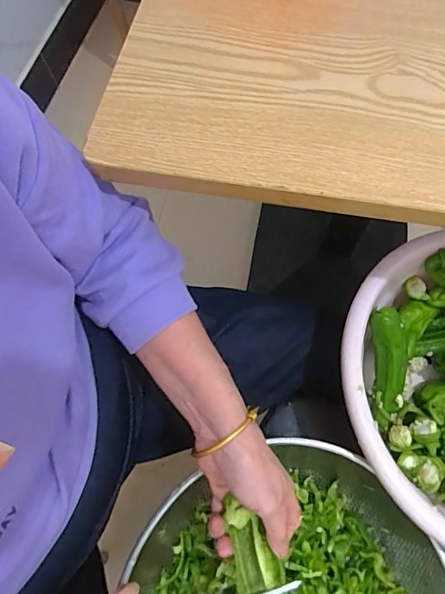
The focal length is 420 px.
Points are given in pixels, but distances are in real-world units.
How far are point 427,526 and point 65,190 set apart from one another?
0.407 meters

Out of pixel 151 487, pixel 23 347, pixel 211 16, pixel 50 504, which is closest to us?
pixel 23 347

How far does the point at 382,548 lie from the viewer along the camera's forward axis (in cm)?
47.9

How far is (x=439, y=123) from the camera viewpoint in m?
0.310

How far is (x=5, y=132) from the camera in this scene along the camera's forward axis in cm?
23.6

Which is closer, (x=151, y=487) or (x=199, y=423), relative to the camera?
(x=199, y=423)

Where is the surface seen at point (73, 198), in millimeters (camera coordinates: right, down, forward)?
(-99, -70, 295)

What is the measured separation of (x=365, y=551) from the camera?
18.62 inches

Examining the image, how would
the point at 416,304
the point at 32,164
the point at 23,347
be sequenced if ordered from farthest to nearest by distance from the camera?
the point at 416,304, the point at 23,347, the point at 32,164

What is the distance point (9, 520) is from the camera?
324mm

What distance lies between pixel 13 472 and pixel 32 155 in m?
0.209

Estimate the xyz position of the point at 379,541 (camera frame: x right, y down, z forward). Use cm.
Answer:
(17.6, 26.1, 48.2)

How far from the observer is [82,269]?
334 millimetres

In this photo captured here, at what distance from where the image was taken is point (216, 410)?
1.149 feet

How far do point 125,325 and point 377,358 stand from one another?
0.888ft

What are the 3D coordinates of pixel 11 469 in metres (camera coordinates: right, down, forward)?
(-0.135, 0.109, 0.319)

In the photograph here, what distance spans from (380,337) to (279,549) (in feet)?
0.716

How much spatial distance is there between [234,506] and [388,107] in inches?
14.11

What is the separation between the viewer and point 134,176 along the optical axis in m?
0.520

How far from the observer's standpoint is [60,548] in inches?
15.06

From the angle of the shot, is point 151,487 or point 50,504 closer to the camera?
point 50,504

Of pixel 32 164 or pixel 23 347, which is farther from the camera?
pixel 23 347

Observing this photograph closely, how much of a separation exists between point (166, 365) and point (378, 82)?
297 mm
